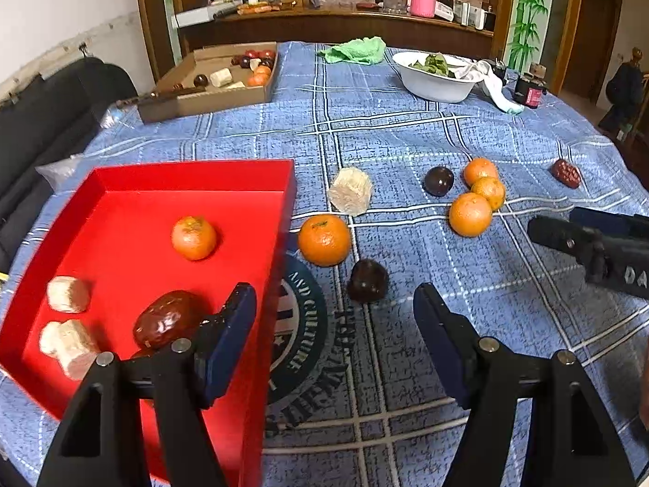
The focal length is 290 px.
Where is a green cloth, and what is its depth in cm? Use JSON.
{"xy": [368, 51], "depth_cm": 53.6}
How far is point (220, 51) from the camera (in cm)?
53.7
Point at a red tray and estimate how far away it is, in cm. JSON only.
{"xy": [108, 239], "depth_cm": 20.1}
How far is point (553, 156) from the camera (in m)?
0.289
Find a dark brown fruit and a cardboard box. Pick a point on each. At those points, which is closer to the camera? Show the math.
Dark brown fruit: at (368, 281), depth: about 16.7 cm
Cardboard box: at (209, 59), depth: about 54.3 cm
Comparison: 16.7 < 54.3
Closer: dark brown fruit
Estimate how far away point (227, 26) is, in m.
0.817
